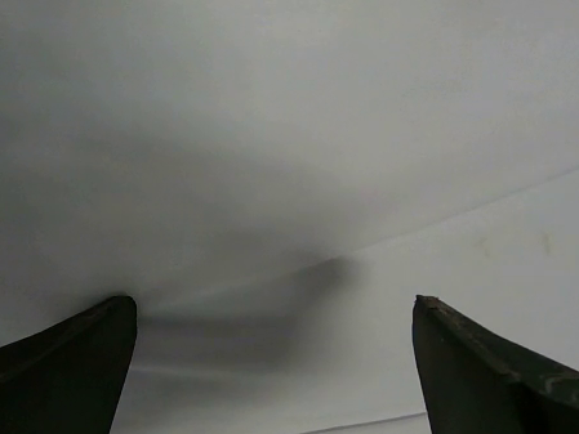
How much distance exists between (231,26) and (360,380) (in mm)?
140

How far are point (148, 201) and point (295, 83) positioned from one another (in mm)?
50

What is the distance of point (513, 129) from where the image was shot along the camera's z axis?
0.171 meters

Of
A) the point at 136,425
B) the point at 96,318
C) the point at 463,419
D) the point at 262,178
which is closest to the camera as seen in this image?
the point at 463,419

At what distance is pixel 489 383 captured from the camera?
89 mm

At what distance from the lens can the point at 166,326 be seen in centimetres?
15.2

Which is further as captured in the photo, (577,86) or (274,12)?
(577,86)

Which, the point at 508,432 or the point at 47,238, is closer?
the point at 508,432

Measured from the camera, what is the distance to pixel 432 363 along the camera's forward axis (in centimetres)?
12.6

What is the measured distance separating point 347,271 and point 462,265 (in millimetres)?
50

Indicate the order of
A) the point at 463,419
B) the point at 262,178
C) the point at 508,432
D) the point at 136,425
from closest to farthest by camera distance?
the point at 508,432, the point at 463,419, the point at 262,178, the point at 136,425

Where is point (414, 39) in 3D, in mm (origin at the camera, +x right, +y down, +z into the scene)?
(35, -49, 143)

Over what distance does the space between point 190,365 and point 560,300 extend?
0.169m

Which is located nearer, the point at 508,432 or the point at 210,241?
the point at 508,432

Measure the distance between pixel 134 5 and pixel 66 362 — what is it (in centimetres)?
7.9

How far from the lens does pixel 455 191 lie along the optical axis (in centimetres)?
17.3

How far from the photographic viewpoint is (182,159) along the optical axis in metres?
0.132

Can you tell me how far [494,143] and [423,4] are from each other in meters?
0.056

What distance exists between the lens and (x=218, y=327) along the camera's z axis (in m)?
0.160

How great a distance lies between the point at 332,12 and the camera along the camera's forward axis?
5.16 inches

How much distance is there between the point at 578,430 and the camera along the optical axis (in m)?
0.061

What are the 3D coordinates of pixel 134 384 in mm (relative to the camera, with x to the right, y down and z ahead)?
(-49, 53, 157)

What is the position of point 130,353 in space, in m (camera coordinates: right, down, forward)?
(-0.047, 0.041, 0.147)
